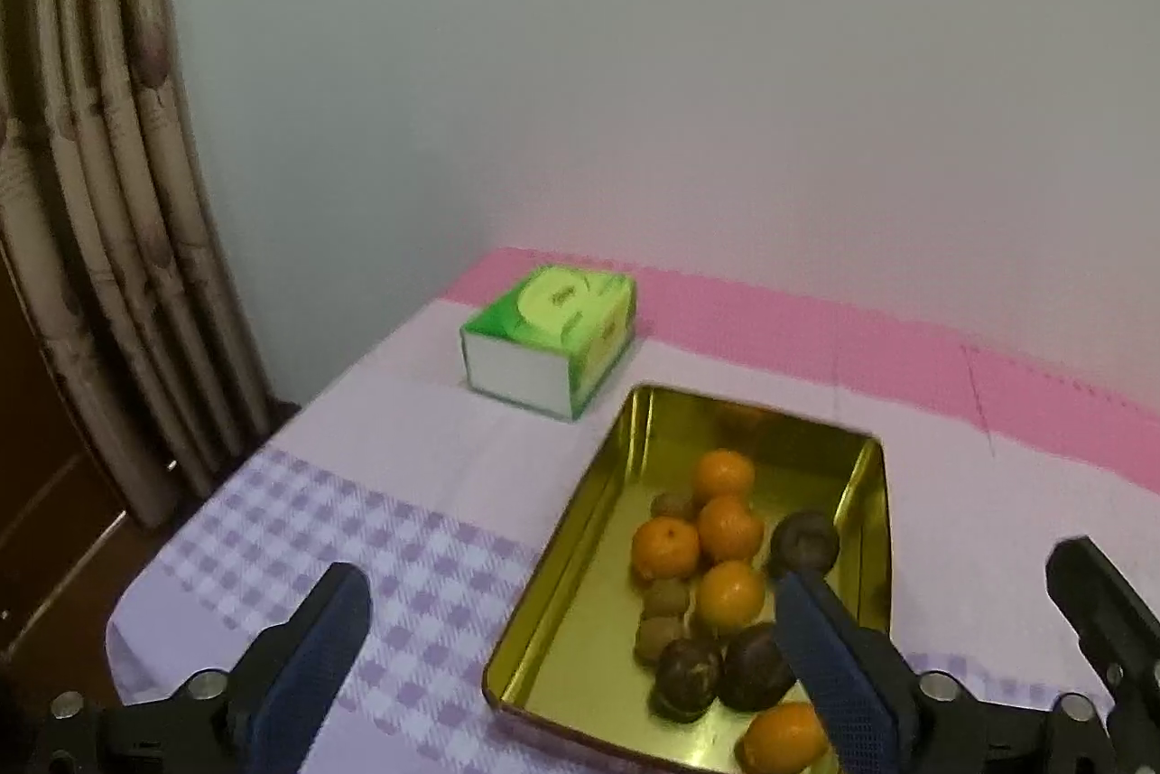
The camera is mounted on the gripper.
Given the location of the tray seen at (x=561, y=669), the move that brings the green-and-white tissue box seen at (x=546, y=343) there in camera terms is 12 millimeters right, 184 millimeters down and 126 millimeters back.
Relative to the dark brown fruit seen at (x=686, y=681), the green-and-white tissue box seen at (x=546, y=343) in camera depth is farther.
Looking at the image, the tray seen at (x=561, y=669) is positioned relative to the small oval orange fruit seen at (x=666, y=543) in this vertical direction: down.
Along the image's vertical axis, the dark brown fruit seen at (x=686, y=681) is displaced from the small oval orange fruit seen at (x=666, y=543) in this direction: down.
